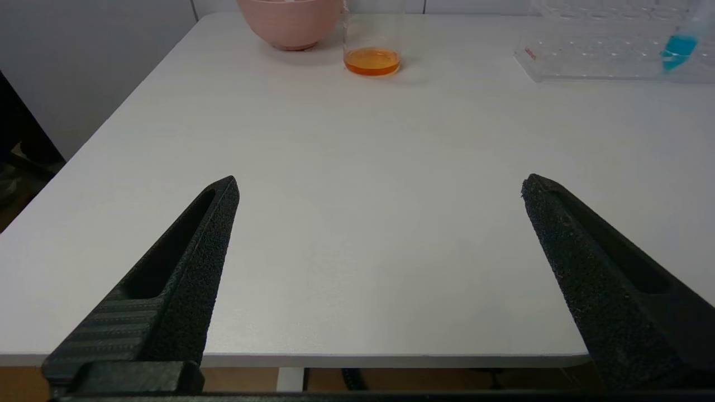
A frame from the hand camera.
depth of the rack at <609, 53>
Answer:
The depth is 17.5 inches.
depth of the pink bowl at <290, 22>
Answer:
The depth is 18.0 inches.
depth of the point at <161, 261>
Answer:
The depth is 3.3 inches.
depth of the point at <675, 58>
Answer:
The depth is 17.1 inches.
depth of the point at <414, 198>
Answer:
The depth is 11.8 inches.
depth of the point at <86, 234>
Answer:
The depth is 10.8 inches.
